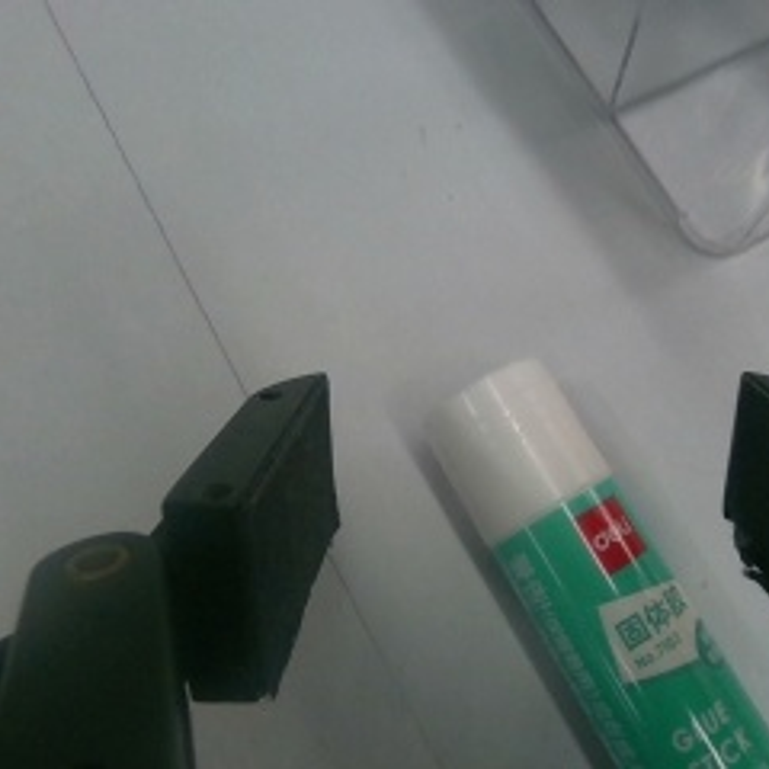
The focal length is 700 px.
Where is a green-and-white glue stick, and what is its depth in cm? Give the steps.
Pixel: (661, 696)
Edge pixels: (539, 627), (658, 557)
Size in pixels = √((658 - 539)² + (627 - 557)²) = 138 px
Physical size ≈ 2.3 cm
Depth = focal length × physical size / size in pixels = 700 × 2.3 / 138 = 11.7 cm
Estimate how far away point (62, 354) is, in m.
0.15
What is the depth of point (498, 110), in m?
0.16
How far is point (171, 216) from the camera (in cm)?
15.5
